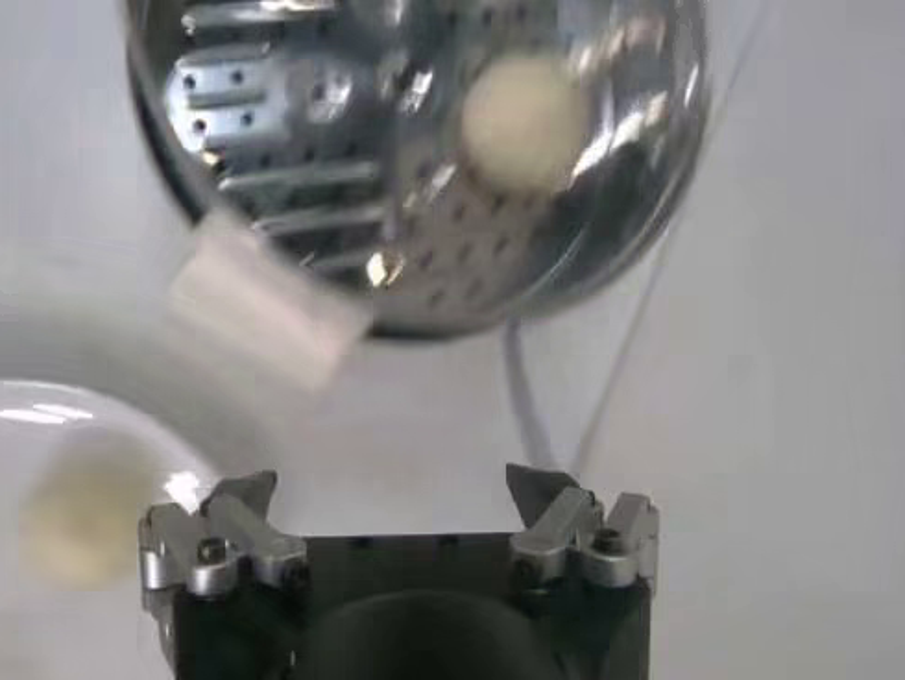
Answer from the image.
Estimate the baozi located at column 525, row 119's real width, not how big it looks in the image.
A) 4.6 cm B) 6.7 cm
B) 6.7 cm
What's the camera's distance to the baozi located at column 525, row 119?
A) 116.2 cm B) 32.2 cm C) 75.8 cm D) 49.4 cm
B) 32.2 cm
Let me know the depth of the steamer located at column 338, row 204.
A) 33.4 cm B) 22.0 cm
A) 33.4 cm
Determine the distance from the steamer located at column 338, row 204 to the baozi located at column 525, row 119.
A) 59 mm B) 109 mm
B) 109 mm
